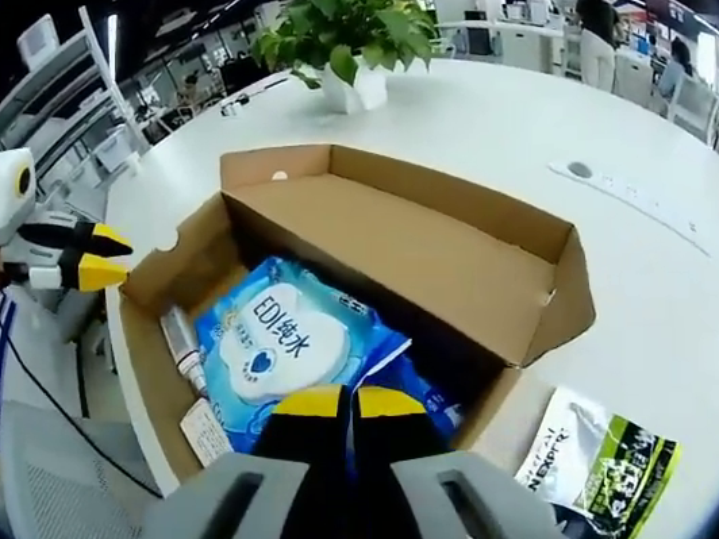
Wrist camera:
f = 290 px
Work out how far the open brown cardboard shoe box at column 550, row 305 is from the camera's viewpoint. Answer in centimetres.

Approx. 13.5 cm.

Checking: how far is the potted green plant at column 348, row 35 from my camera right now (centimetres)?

Approx. 37.9 cm.

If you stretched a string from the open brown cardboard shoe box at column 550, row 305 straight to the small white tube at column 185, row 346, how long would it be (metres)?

Approx. 0.284 m.

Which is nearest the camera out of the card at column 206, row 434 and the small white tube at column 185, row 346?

The card.

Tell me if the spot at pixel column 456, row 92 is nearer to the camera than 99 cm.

Yep.

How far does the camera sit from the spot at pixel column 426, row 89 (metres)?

Approx. 0.565 m.

